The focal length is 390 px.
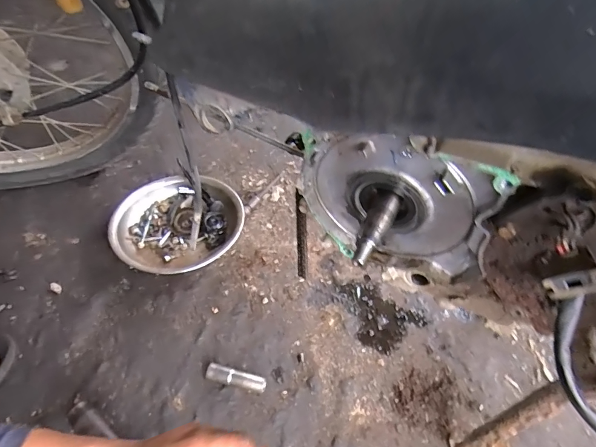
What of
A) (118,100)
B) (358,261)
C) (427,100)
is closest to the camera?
(427,100)

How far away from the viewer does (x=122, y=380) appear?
519mm

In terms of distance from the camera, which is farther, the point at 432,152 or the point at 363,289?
the point at 363,289

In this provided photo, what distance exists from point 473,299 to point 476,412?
0.273 m

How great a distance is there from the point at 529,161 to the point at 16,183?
80.6cm

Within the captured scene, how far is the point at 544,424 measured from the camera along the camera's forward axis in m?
0.470

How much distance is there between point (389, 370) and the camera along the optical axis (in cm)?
52.0

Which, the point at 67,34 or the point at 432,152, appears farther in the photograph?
the point at 67,34

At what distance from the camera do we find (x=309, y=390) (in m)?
0.506

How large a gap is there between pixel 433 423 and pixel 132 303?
1.480ft

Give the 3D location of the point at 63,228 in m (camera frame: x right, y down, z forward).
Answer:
(-0.422, 0.008, 0.698)

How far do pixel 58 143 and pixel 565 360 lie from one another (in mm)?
783

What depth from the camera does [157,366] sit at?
1.730 feet

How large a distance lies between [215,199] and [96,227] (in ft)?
0.682

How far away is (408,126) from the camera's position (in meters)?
0.178

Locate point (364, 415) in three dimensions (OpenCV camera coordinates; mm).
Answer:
(83, 242, 487)

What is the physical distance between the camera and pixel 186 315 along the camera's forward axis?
57.0 centimetres

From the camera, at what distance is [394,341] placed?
544 mm

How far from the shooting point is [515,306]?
283 millimetres

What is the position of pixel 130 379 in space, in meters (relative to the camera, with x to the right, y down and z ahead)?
(-0.225, 0.209, 0.520)

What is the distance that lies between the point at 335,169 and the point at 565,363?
0.583 feet

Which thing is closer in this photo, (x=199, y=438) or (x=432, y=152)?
(x=432, y=152)

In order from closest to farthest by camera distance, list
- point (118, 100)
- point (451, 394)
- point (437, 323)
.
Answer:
point (451, 394) → point (437, 323) → point (118, 100)
